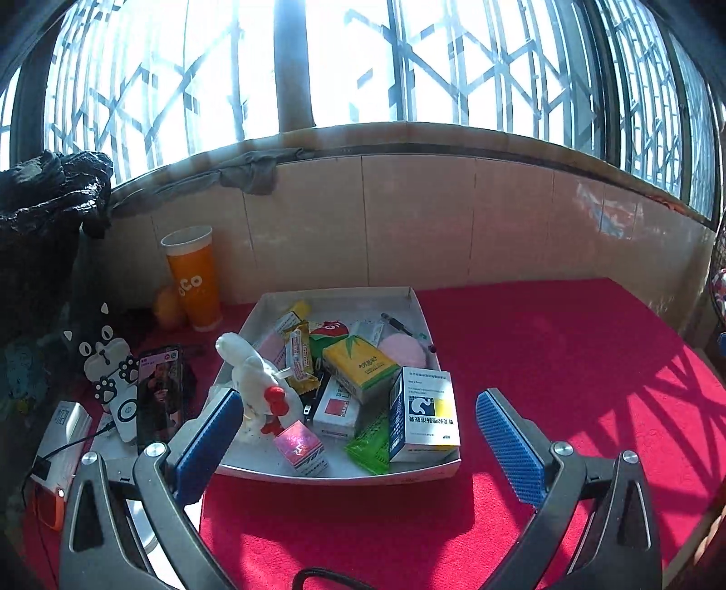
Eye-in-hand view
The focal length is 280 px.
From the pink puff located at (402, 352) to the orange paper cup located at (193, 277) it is 12.6 inches.
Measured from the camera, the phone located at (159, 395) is 10.0 inches away.
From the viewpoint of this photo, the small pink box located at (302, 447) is 8.2 inches away.
